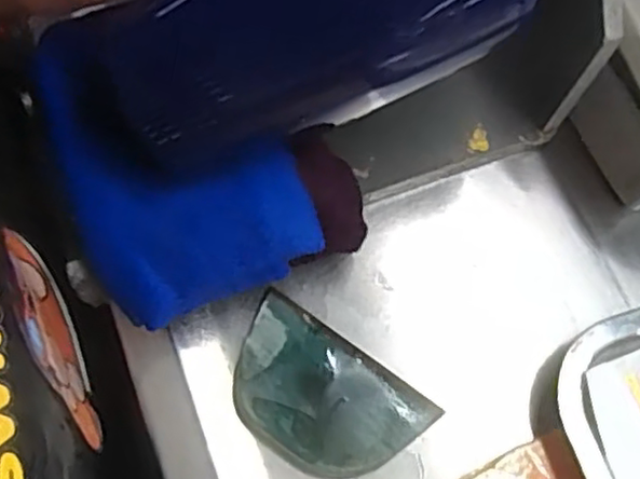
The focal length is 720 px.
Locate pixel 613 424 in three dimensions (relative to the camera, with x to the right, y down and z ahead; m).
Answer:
(0.131, 0.083, 0.323)

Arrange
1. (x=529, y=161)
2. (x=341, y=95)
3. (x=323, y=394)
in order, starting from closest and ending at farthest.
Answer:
(x=341, y=95) → (x=323, y=394) → (x=529, y=161)

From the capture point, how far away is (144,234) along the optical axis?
1.001 ft

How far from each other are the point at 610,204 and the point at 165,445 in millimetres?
254

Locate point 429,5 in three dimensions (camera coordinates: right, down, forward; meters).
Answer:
(0.042, -0.090, 0.281)

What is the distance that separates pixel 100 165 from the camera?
31.0 centimetres

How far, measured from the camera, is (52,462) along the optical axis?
0.904 feet

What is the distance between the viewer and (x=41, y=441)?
0.273m

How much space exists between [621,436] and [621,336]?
0.147 ft

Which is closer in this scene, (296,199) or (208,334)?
(296,199)

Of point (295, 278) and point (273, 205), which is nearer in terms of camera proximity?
point (273, 205)

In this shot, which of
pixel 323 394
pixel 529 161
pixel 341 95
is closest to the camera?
pixel 341 95

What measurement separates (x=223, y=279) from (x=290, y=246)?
1.27 inches

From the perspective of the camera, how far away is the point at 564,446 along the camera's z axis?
0.326 metres

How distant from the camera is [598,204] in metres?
0.381

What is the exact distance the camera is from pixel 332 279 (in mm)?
360

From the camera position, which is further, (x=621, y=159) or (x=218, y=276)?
(x=621, y=159)

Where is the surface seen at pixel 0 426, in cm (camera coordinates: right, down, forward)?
(-11.1, 6.5, 25.2)

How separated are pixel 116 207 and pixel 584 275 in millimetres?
231

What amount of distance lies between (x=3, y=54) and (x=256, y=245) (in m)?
0.333

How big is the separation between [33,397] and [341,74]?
17.3cm

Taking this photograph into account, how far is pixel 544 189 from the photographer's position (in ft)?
1.255

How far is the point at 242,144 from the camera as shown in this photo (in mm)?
304
